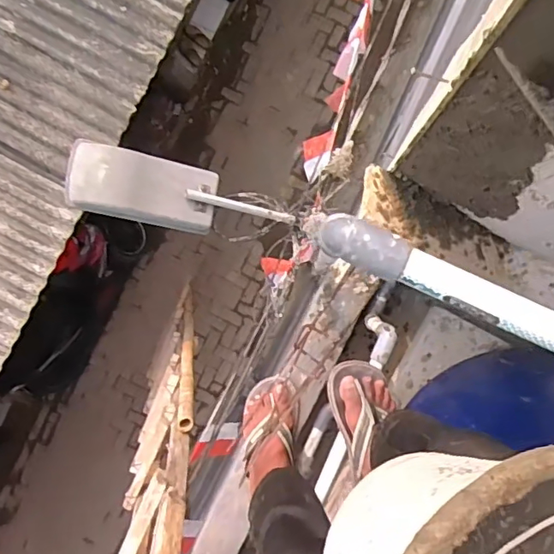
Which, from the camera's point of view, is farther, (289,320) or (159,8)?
(159,8)

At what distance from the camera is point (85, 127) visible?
1.946 meters

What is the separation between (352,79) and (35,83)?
1.160m

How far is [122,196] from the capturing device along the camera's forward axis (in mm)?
1099

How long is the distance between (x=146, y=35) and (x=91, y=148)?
106.2cm

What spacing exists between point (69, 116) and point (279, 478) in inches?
60.33

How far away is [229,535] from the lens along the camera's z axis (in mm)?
1146

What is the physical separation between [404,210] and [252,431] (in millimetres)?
542

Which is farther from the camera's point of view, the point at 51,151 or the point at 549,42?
the point at 51,151

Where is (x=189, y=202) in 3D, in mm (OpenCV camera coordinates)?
(-187, -159, 1152)

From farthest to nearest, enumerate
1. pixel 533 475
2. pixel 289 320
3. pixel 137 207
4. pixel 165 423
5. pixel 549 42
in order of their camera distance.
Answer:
pixel 165 423 → pixel 289 320 → pixel 137 207 → pixel 549 42 → pixel 533 475

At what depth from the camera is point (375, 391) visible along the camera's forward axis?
3.084 ft

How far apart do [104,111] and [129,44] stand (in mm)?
255

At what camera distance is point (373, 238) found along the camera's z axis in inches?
15.08

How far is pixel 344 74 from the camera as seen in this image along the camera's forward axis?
5.332ft

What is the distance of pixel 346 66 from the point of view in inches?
63.66

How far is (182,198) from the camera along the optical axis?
3.737 feet

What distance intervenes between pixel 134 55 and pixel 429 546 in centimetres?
203.4

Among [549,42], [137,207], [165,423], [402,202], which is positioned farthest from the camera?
[165,423]

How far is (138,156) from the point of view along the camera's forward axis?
1.084 metres

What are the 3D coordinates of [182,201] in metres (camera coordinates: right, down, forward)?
(-0.199, -0.160, 1.140)

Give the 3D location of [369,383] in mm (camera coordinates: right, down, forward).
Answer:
(161, 185, 935)

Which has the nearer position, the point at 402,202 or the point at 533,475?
the point at 533,475
